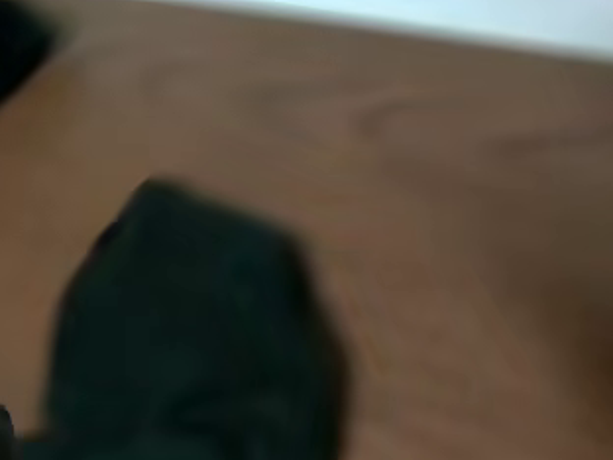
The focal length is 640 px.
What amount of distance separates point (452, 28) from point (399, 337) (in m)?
0.27

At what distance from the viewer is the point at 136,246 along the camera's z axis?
46.0 cm

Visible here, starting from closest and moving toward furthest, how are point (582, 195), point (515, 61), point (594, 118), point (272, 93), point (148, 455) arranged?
point (148, 455)
point (582, 195)
point (594, 118)
point (515, 61)
point (272, 93)

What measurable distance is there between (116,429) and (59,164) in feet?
0.77

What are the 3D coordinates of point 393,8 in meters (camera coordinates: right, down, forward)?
(0.072, -0.182, 0.520)

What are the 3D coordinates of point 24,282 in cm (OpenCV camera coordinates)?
(-20.2, 3.7, 46.5)

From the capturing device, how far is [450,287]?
39.5cm

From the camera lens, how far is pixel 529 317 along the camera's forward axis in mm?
375

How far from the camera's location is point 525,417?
1.132 ft

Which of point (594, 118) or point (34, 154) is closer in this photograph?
point (594, 118)

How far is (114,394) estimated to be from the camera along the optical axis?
15.79 inches

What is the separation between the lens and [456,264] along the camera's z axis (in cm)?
40.3

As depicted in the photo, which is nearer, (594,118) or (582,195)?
(582,195)

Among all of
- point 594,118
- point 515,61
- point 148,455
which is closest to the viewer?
point 148,455

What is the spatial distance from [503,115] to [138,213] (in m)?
0.28

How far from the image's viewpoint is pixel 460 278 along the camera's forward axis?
397mm

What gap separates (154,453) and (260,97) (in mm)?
281

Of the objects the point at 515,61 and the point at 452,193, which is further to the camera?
the point at 515,61

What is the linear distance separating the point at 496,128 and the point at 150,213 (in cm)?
25.9

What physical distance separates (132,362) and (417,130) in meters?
0.26

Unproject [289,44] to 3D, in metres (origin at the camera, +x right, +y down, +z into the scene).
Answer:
(-0.014, -0.158, 0.545)

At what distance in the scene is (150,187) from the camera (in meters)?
0.49

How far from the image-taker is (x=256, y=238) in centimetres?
44.3
